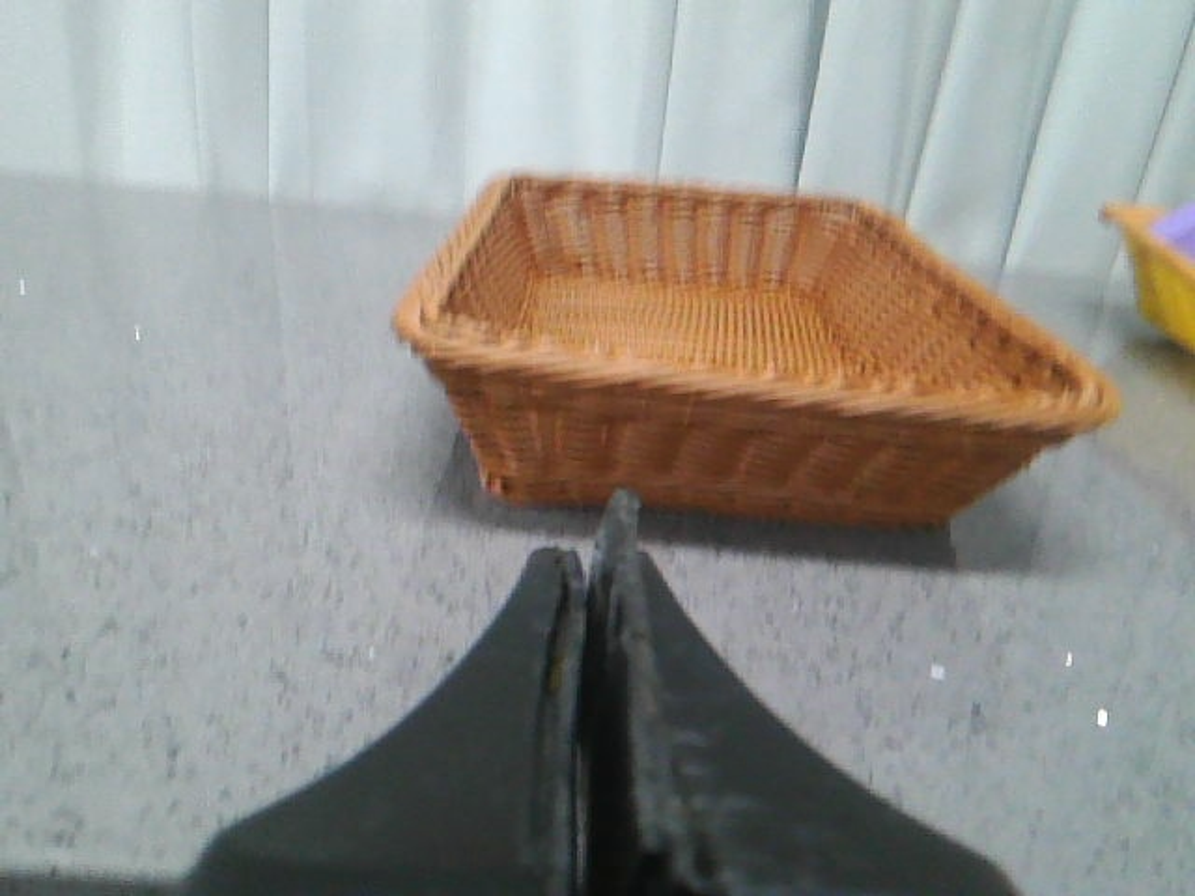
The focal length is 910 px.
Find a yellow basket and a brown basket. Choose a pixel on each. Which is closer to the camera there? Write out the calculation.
Yellow basket: pixel (1164, 269), depth ≈ 56.1 cm
Brown basket: pixel (811, 392), depth ≈ 27.8 cm
Comparison: 27.8 < 56.1
Closer to the camera: brown basket
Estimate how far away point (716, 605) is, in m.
0.28
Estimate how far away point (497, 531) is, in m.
0.31
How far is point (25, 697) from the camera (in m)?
0.22
